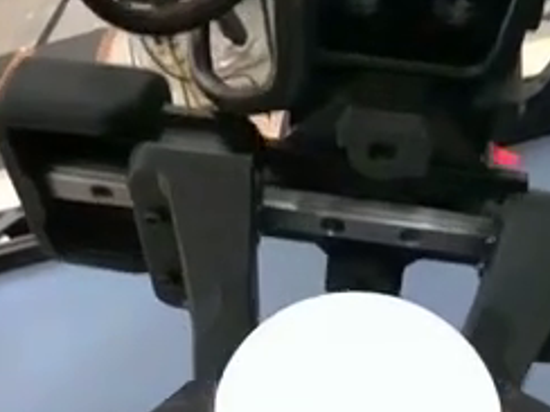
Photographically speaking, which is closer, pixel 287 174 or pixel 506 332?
pixel 506 332

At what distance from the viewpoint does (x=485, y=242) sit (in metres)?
0.17

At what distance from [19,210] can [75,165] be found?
551mm

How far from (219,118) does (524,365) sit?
89mm

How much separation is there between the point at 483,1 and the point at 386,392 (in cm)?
8.9

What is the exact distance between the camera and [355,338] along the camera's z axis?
9.9cm

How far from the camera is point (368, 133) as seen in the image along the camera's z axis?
0.17 meters

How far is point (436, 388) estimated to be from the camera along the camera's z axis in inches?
3.69

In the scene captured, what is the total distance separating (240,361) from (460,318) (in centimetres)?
37.7

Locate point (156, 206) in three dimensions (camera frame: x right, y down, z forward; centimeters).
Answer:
(-2.7, 0.0, 16.7)

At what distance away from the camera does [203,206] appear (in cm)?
15.9

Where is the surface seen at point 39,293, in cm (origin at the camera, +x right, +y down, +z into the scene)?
(-19.5, 7.4, 60.4)

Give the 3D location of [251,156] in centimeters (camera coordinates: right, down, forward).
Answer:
(-0.5, -1.0, 16.2)

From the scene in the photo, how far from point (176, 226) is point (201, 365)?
31mm

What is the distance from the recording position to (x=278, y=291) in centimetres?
52.4

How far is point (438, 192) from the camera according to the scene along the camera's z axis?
0.17m

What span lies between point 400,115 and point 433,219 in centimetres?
2.6

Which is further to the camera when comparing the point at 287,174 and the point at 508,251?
the point at 287,174

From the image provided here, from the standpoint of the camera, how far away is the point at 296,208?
17.9cm

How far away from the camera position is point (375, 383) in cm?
9.5
